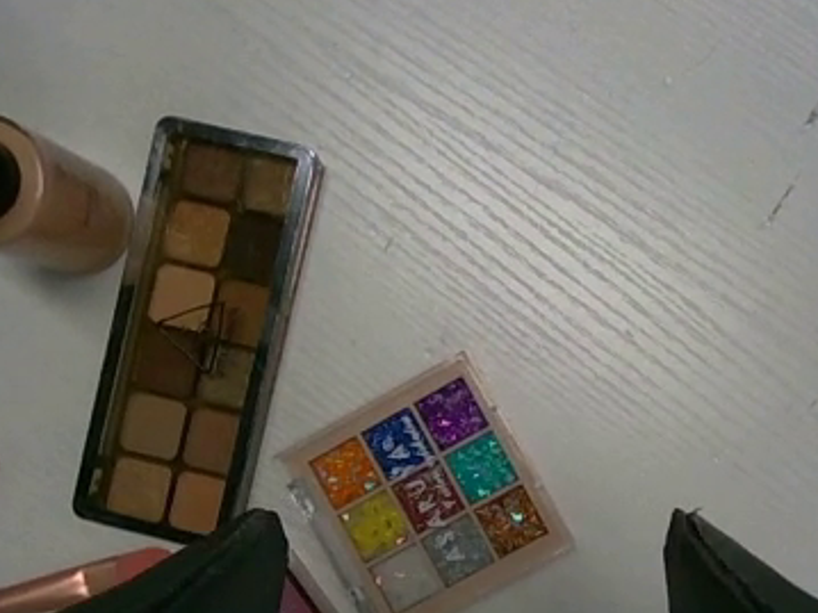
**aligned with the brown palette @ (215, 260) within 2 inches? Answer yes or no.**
no

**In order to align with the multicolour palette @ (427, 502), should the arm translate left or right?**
left

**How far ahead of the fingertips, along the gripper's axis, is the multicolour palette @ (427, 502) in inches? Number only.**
3

